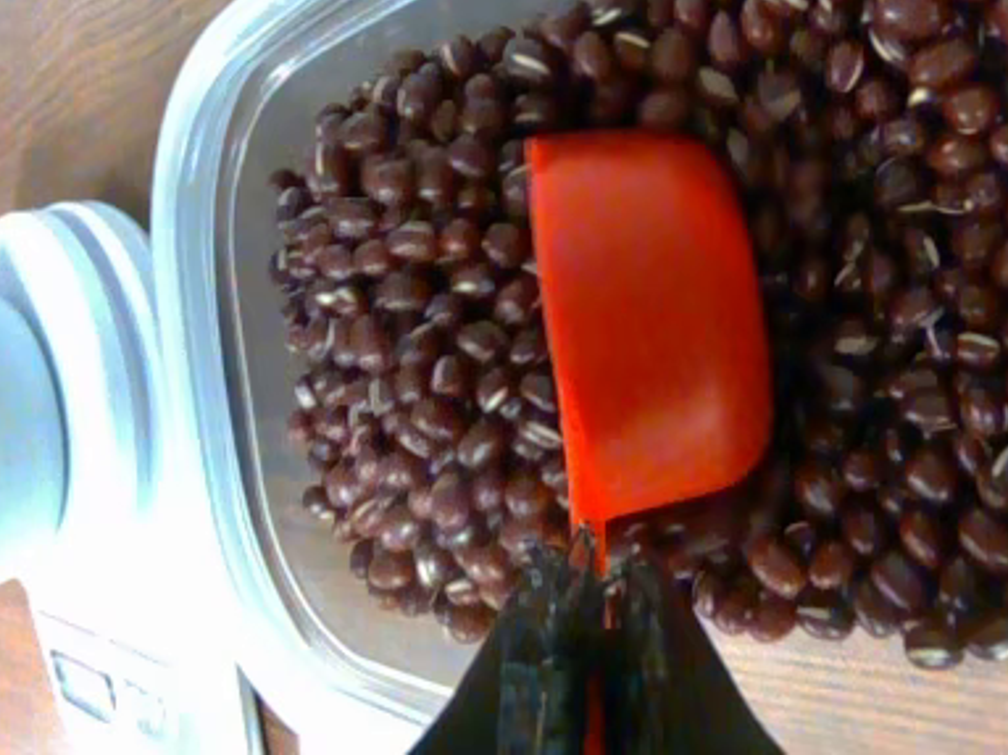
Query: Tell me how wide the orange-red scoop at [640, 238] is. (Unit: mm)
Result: 25mm
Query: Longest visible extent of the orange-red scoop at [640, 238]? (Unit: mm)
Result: around 47mm
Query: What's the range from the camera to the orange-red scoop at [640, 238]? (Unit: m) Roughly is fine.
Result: Roughly 0.10m from the viewpoint.
